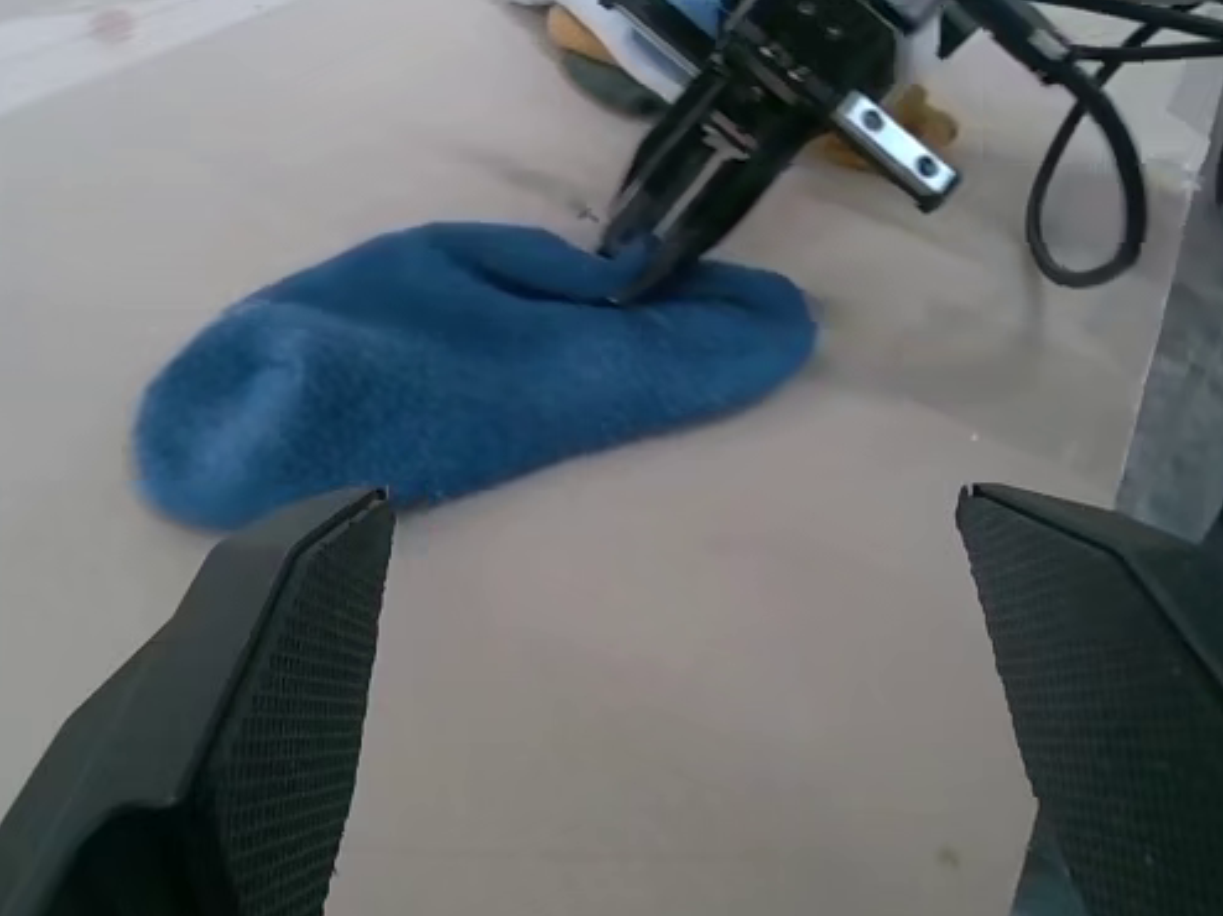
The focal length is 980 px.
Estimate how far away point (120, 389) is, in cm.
23.1
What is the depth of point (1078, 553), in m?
0.080
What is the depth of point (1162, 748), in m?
0.068
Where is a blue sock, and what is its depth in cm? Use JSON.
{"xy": [446, 360], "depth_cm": 23.0}
